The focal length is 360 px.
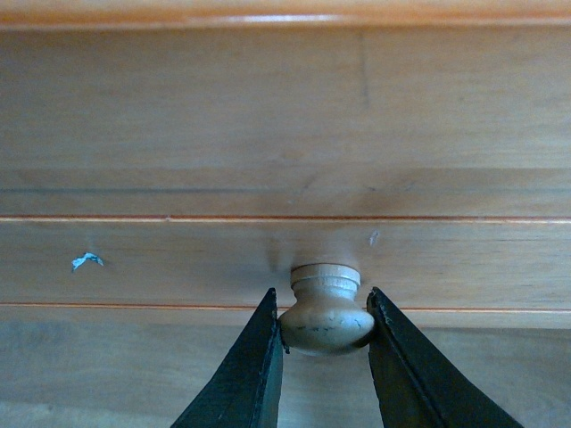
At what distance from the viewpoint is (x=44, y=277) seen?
0.096 metres

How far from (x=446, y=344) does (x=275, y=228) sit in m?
0.390

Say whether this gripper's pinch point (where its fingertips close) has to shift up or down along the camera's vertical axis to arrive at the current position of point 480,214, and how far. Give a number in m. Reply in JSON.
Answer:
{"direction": "up", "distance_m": 0.023}

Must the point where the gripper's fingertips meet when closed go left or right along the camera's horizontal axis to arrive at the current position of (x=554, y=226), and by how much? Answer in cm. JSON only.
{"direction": "right", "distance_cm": 4.4}

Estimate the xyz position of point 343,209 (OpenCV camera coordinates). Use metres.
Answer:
(0.010, -0.002, 0.065)

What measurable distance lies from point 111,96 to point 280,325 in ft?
0.203

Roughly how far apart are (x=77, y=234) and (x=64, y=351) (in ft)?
1.371

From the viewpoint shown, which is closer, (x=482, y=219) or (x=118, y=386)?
(x=482, y=219)

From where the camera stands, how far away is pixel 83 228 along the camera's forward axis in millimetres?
71

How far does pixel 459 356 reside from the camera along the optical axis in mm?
382

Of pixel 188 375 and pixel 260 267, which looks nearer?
pixel 260 267

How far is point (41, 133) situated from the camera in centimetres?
5.1

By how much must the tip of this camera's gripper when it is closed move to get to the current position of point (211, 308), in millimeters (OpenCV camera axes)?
(-35, 9, 25)

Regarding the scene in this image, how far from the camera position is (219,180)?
0.194 ft

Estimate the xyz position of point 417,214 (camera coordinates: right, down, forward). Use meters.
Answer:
(0.024, -0.001, 0.066)

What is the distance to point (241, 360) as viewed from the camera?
7.1 centimetres

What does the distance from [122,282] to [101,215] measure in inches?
1.49

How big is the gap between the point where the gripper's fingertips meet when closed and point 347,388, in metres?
0.319

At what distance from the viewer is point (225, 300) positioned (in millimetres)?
116

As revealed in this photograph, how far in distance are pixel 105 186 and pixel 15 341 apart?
0.474 metres

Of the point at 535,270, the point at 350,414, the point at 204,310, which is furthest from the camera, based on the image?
the point at 350,414

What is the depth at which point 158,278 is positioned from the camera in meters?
0.096

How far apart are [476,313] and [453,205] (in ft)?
0.266

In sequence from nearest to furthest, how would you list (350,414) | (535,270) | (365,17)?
1. (365,17)
2. (535,270)
3. (350,414)

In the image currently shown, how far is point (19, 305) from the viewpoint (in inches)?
5.03

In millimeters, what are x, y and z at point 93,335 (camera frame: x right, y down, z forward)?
(-224, 136, 409)

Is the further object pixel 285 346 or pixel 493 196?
pixel 285 346
